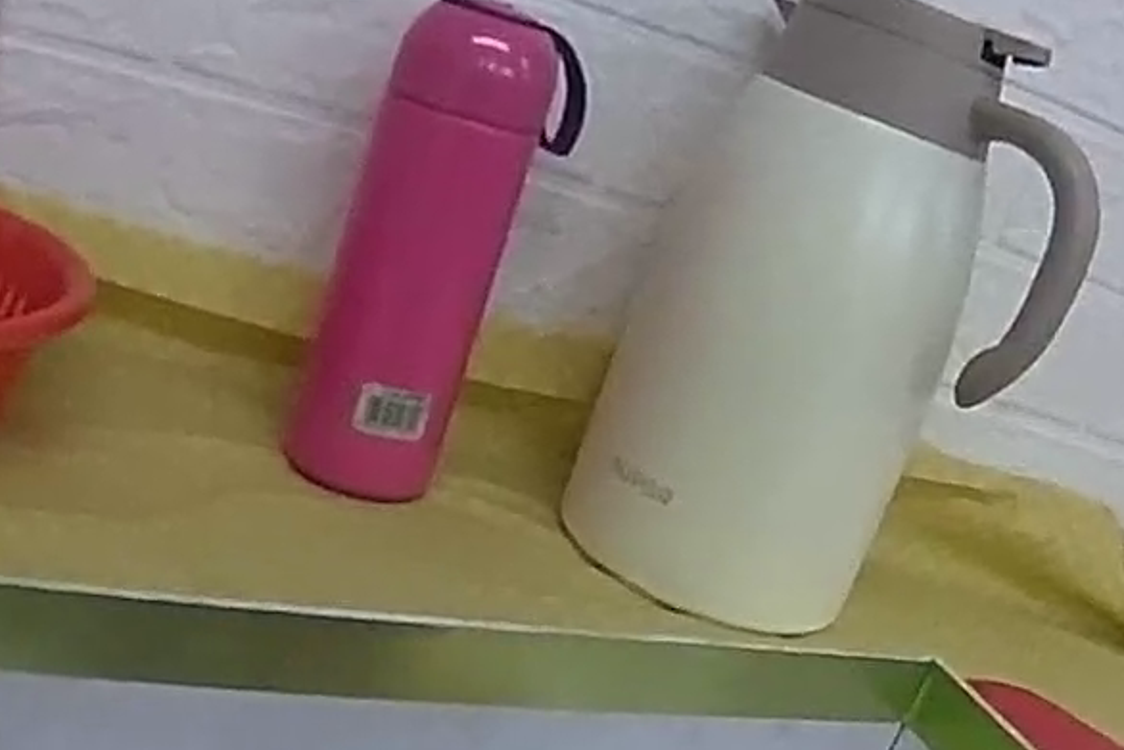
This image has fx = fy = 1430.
1. In 'from the camera, the pink bottle seen at (430, 246) is on the ___ of the cream jug', which option is correct, right or left?
Left
2. Which direction, right or left as seen by the camera, moves the pink bottle seen at (430, 246) horizontally farther from the cream jug?
Left
